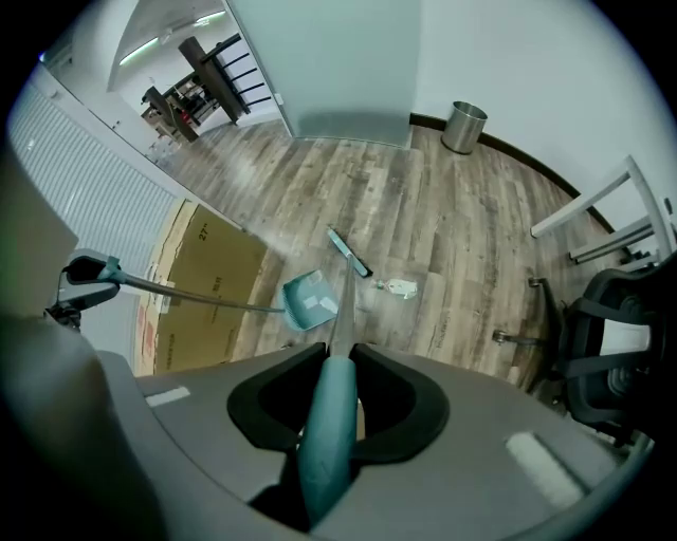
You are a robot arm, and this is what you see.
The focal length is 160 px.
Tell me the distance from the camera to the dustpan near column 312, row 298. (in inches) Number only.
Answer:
28.6
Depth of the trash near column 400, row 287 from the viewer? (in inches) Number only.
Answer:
25.6
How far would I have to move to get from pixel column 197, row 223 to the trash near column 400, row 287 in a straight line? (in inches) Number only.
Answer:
32.2
